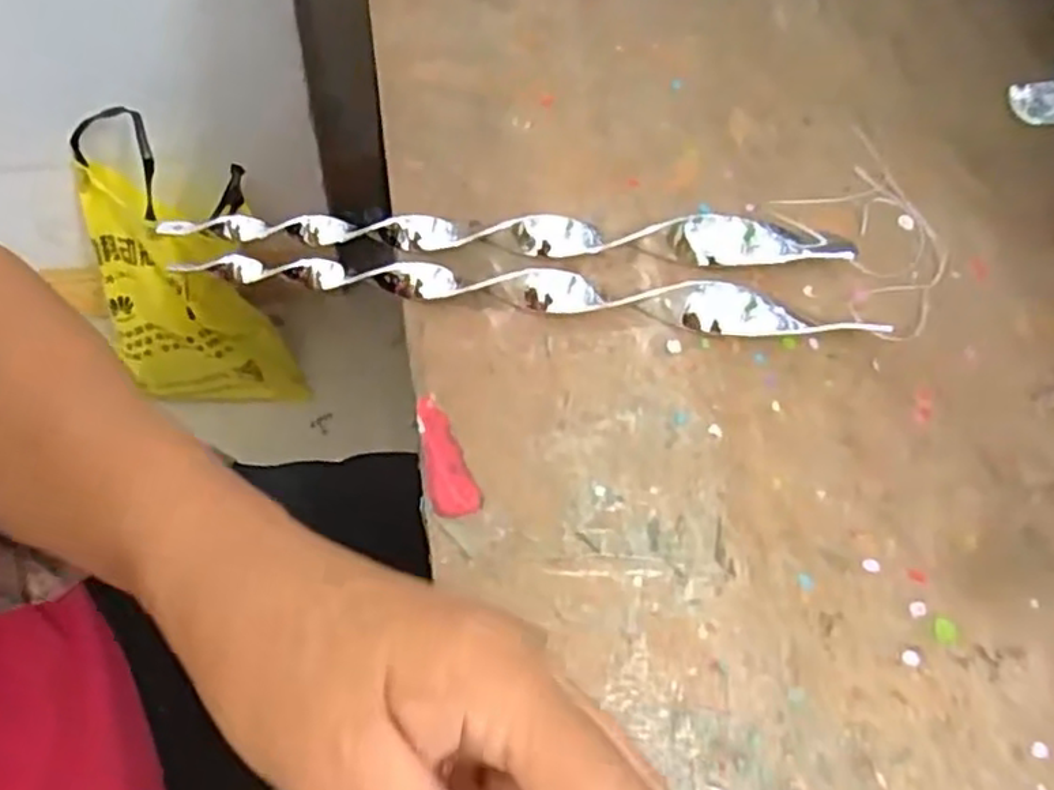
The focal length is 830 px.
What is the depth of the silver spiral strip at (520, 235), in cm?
35.8
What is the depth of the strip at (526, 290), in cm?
34.4
